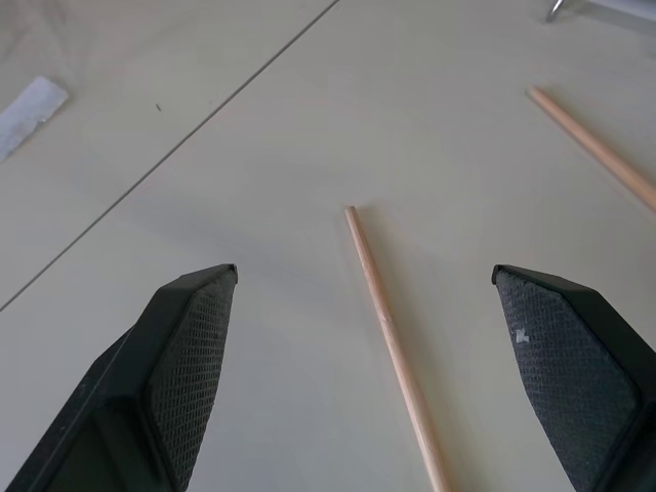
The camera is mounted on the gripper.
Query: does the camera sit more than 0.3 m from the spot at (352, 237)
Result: No
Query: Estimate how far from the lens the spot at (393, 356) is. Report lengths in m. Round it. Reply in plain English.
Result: I'd say 0.15 m.
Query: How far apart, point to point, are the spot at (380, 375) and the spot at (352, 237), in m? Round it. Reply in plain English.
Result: Somewhere around 0.06 m.
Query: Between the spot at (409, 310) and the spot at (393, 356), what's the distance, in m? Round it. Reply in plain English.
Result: roughly 0.02 m
